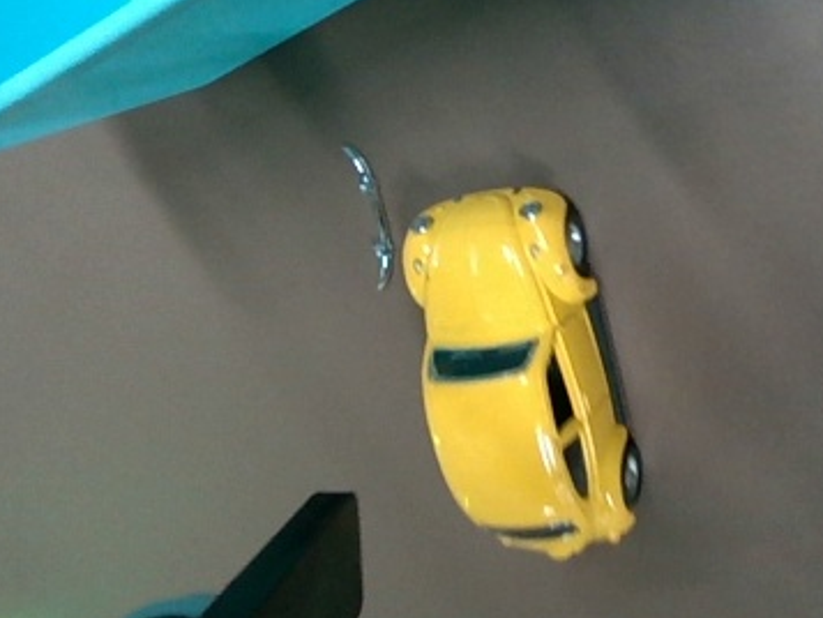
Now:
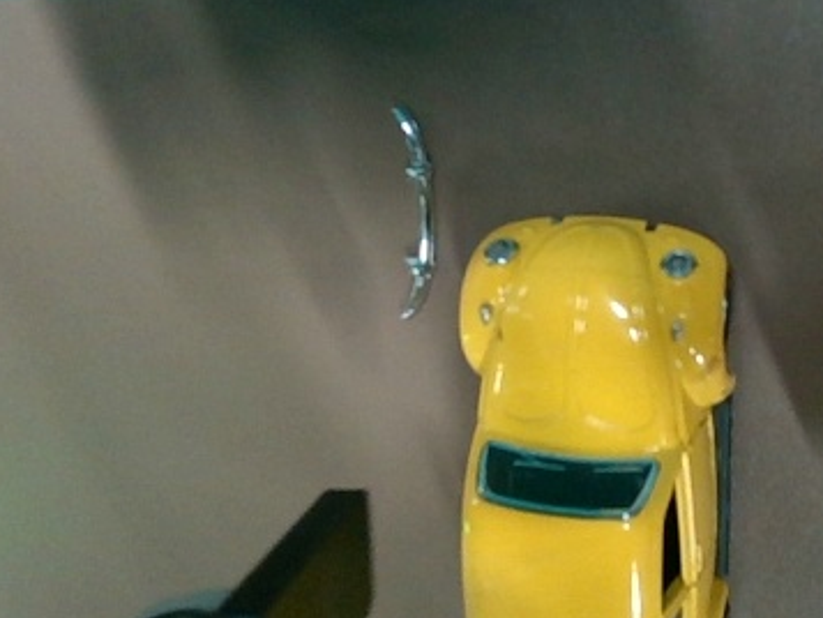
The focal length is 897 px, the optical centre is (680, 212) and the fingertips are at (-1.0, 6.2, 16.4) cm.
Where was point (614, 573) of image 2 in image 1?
[520, 411]
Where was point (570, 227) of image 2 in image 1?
[464, 200]
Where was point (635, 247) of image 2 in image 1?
[503, 205]
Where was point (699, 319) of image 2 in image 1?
[550, 242]
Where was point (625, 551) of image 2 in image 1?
[524, 396]
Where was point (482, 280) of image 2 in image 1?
[413, 245]
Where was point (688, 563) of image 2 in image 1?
[577, 405]
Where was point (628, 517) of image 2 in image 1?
[522, 375]
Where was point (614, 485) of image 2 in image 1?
[512, 358]
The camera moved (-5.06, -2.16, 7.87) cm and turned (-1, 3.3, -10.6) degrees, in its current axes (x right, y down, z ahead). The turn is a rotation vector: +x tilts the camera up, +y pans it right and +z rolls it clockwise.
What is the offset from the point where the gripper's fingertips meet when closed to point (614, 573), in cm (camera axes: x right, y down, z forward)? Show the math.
In image 1: (520, 411)
Lens distortion: small
With the camera's turn undone = (520, 411) rotated by (1, -3.3, 10.6) degrees = (434, 359)
Disparity in y = 359 − 573 = -214 px
Pixels from centre = 359 − 212 = 147 px
Depth = (focal length × move down − pixels from centre × move ahead) / disparity = (897 × (-2.16) − 147 × 7.87) / (-214) = (-1937.52 − 1156.89) / (-214) = -3094.41 / (-214) = 14.5 cm
Right of the camera = (x − centre x) × depth / focal length = (614 − 680) × 14.5 / 897 = -1.1 cm
Down from the camera = (y − centre y) × depth / focal length = (573 − 212) × 14.5 / 897 = 5.8 cm
Offset = (right, down, depth) − fingertips = (-1.1, 5.8, 14.5) − (-1.0, 6.2, 16.4) = (-0.1, -0.4, -1.9) cm
If I closed now, would that point be between the fingertips? yes
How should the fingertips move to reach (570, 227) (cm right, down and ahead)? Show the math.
In image 1: (464, 200)
Lens distortion: small
With the camera's turn undone = (464, 200) rotated by (1, -3.3, 10.6) degrees = (416, 139)
Disparity in x = 416 − 570 = -154 px
Pixels from centre = 416 − 680 = -264 px
Depth = (focal length × move right − pixels from centre × move ahead) / disparity = (897 × (-5.06) − (-264) × 7.87) / (-154) = (-4538.82 − (-2077.68)) / (-154) = -2461.14 / (-154) = 16.0 cm
Right of the camera = (x − centre x) × depth / focal length = (570 − 680) × 16.0 / 897 = -2.0 cm
Down from the camera = (y − centre y) × depth / focal length = (227 − 212) × 16.0 / 897 = 0.3 cm
Offset = (right, down, depth) − fingertips = (-2.0, 0.3, 16.0) − (-1.0, 6.2, 16.4) = (-1.0, -5.9, -0.4) cm
If I closed now, would that point be between the fingertips? no
